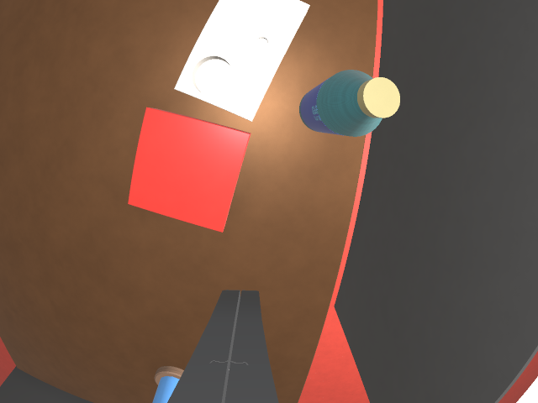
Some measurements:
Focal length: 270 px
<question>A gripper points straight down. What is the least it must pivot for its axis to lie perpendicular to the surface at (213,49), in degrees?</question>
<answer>0</answer>
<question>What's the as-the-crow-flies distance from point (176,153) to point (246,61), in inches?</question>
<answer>6.0</answer>
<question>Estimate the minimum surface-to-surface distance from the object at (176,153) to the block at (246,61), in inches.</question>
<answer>0.6</answer>
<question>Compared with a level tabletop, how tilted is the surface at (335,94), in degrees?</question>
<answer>65</answer>
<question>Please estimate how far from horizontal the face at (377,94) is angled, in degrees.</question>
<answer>0</answer>
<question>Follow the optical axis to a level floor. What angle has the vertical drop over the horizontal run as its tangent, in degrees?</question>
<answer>74</answer>
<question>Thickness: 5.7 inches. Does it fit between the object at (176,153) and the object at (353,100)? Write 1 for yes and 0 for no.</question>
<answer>0</answer>
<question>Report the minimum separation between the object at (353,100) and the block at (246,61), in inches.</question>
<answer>1.9</answer>
